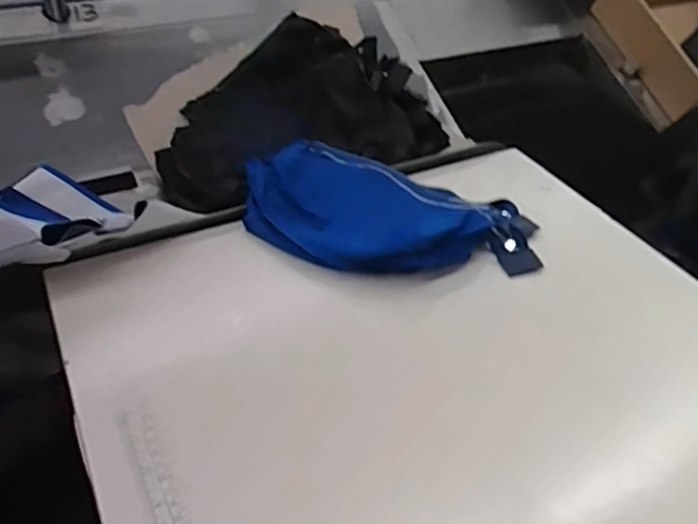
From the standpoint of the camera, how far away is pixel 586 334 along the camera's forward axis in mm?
580

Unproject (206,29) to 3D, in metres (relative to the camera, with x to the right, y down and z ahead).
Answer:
(-0.186, -0.303, 0.796)

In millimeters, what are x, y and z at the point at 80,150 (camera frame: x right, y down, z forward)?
(-303, -126, 689)

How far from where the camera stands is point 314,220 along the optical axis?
1.927 feet

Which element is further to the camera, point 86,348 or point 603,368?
point 603,368

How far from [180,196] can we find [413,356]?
0.271 metres

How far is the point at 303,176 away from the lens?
0.621 metres

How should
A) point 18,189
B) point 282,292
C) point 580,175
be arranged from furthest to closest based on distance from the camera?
point 580,175 > point 18,189 > point 282,292

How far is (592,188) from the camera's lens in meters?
1.808

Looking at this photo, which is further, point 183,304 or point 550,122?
point 550,122

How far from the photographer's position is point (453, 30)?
1026 millimetres

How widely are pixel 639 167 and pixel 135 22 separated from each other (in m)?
1.420

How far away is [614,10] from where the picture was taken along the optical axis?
1.076m

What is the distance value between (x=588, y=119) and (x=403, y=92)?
1327mm

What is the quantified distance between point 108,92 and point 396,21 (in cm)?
45.9

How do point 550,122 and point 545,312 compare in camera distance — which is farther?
point 550,122

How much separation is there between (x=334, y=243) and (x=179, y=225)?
5.66 inches

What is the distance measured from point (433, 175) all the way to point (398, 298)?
18.8 centimetres

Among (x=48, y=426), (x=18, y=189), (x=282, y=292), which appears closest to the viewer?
(x=282, y=292)

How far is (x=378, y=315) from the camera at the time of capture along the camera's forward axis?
561 millimetres

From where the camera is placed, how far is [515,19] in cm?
111.4

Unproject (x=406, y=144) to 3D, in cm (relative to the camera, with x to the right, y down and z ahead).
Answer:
(6.7, -13.6, 71.0)

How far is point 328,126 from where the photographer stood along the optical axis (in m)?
0.672
